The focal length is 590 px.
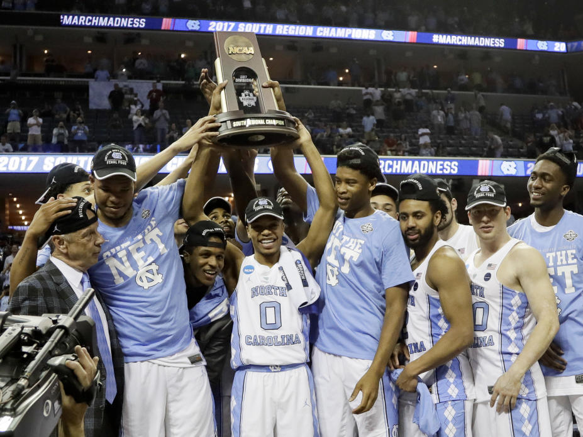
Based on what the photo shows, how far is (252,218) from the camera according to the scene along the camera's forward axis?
3.24 meters

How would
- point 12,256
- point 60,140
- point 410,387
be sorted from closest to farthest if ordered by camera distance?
point 410,387 < point 12,256 < point 60,140

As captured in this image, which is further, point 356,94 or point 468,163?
point 356,94

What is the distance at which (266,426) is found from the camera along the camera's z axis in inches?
120

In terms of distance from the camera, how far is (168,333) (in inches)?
122

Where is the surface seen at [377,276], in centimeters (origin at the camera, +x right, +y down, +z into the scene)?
(47, 32, 326)

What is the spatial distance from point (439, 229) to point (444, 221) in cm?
35

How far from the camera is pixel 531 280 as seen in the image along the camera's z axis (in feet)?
10.1

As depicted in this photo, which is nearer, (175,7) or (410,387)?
(410,387)

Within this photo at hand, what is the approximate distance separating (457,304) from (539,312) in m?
0.43

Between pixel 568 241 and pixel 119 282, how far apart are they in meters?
2.60

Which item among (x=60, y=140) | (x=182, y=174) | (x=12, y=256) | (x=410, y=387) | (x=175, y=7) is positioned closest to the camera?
(x=410, y=387)

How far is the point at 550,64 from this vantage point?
25869mm

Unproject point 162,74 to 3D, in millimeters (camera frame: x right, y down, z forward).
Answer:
(-4519, -5048, 20721)

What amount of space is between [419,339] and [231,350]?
1030 millimetres

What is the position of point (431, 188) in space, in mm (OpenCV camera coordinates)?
(779, -168, 3281)

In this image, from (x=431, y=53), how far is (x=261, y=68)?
23177 millimetres

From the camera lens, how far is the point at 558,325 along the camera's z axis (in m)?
3.06

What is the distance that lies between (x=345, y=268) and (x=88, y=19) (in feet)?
65.2

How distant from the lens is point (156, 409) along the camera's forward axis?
3045 mm

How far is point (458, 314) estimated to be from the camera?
3.01 meters

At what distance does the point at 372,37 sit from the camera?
902 inches

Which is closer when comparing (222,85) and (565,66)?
(222,85)
